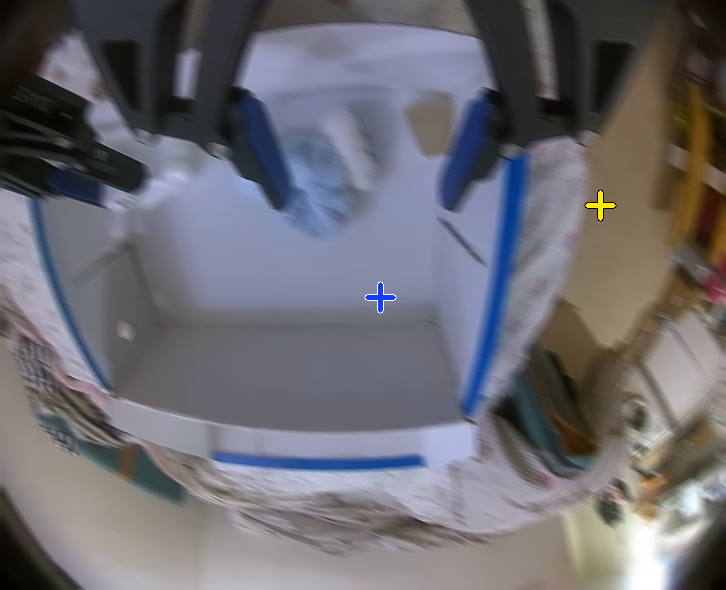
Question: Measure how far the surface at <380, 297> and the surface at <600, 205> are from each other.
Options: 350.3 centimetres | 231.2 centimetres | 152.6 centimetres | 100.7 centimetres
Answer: 100.7 centimetres

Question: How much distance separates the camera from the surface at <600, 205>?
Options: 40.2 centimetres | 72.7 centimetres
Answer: 72.7 centimetres

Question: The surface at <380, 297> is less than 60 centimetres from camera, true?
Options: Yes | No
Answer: Yes

